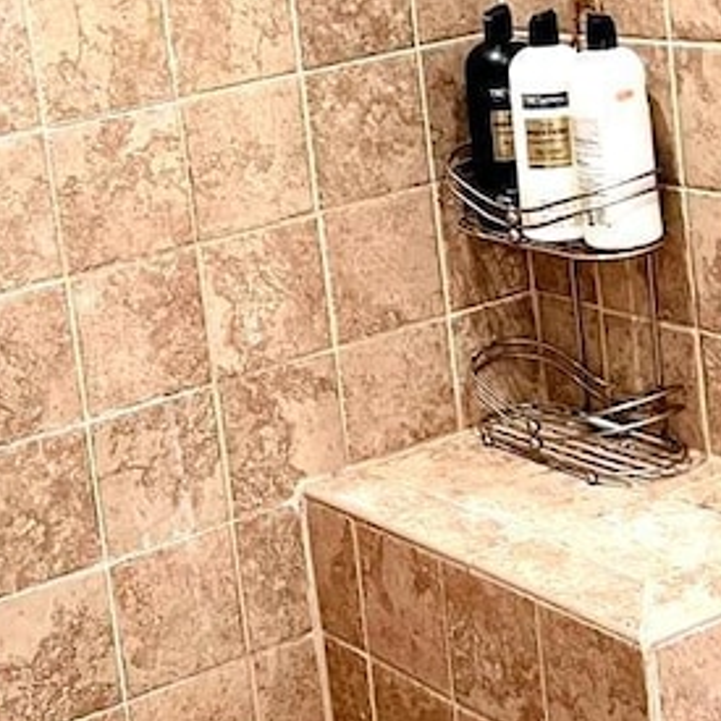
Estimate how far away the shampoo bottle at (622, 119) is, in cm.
220.1
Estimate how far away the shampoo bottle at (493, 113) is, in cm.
234.8
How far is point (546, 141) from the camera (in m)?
2.236
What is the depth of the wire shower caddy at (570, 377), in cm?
235.5
